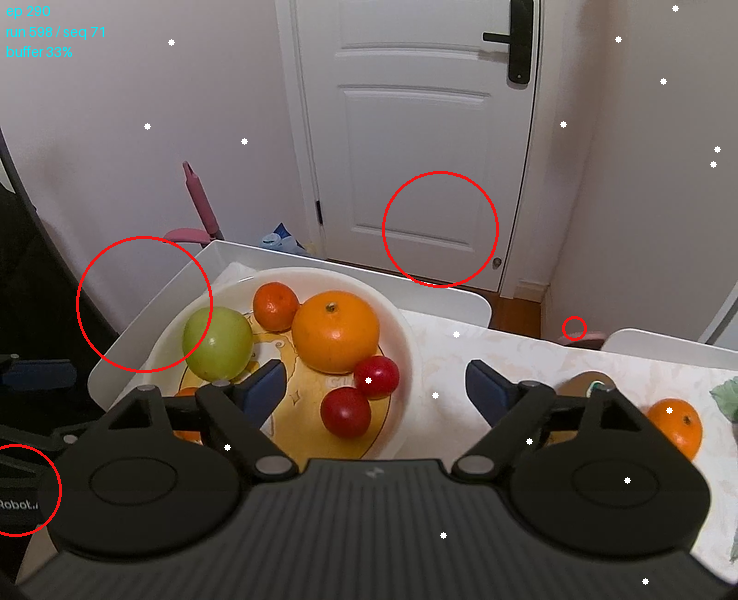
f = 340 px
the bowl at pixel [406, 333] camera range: 23 centimeters.
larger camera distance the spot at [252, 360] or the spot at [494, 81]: The spot at [494, 81].
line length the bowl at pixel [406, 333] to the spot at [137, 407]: 18 centimeters.
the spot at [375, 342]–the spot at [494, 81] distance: 92 centimeters.
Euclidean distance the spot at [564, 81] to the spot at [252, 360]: 100 centimeters.
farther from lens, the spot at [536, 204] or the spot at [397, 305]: The spot at [536, 204].
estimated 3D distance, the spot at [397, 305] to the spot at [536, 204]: 94 centimeters.
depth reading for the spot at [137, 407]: 7 centimeters.
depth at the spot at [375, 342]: 23 centimeters.
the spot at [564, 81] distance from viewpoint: 72 centimeters.
